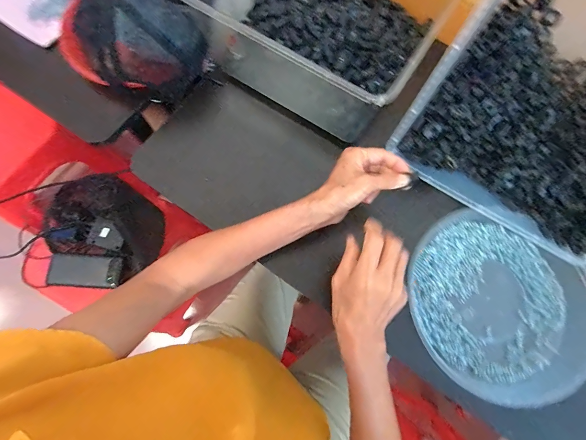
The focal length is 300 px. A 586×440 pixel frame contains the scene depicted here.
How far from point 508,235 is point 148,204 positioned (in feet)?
2.186

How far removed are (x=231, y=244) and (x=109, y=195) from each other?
1.492ft

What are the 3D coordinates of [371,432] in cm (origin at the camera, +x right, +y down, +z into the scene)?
(8.2, 22.2, 31.5)

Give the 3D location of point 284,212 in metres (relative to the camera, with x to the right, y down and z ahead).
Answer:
(-0.010, -0.009, 0.352)

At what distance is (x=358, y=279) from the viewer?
0.305 metres

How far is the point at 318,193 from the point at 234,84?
0.941 feet

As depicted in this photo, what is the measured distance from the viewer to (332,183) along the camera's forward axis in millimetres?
348

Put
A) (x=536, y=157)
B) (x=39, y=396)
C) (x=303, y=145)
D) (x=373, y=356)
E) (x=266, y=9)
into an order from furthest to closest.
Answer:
(x=303, y=145) > (x=266, y=9) > (x=536, y=157) > (x=373, y=356) > (x=39, y=396)

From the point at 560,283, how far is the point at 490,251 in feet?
0.334

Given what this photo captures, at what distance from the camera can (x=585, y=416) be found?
1.540 ft

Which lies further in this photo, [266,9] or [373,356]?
[266,9]

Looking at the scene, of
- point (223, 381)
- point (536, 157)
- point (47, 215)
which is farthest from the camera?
point (47, 215)

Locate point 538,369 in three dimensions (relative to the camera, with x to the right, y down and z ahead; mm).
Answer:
(310, 188, 379)

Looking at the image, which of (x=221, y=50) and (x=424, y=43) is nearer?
(x=424, y=43)

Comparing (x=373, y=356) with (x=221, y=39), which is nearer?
(x=373, y=356)

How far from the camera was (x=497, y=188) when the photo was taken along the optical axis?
1.348 ft

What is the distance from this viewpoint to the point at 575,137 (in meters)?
0.382

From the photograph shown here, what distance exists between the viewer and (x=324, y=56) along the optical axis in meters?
0.398

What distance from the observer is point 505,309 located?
1.326ft

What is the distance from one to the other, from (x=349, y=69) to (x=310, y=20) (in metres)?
0.093

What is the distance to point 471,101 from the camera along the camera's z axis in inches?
15.55

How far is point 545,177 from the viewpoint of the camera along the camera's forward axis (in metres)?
0.393

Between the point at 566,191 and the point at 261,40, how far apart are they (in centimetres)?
42.7
